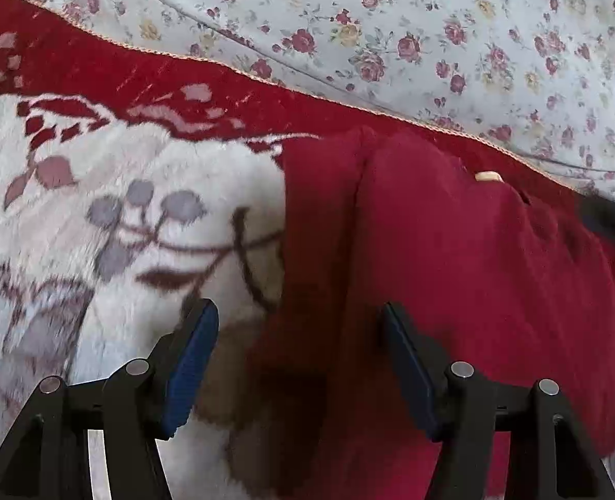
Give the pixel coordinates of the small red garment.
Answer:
[483, 280]

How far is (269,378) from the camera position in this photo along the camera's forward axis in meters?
0.139

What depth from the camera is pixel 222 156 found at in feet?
0.681

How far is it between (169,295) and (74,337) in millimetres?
57

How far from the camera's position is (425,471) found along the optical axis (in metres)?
0.093

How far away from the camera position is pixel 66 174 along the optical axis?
0.585ft

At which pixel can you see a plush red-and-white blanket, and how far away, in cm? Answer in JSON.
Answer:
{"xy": [70, 203], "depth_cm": 15.8}

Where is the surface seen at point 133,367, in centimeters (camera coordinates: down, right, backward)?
(3.3, -4.7, -7.4)

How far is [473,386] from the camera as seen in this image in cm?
6.8

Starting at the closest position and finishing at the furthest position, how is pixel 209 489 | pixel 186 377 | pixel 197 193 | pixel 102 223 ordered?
pixel 186 377 → pixel 209 489 → pixel 102 223 → pixel 197 193

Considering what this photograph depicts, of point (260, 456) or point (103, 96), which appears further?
point (103, 96)

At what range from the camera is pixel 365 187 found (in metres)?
0.153

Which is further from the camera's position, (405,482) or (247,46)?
(247,46)

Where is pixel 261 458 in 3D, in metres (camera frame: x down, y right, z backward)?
(0.094, -0.020, -0.120)

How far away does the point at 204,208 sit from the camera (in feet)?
0.592

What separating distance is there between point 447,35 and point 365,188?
24.8 cm

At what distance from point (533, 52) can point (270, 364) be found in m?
0.422

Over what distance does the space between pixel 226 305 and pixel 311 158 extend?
0.310 feet

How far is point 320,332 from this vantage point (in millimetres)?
133
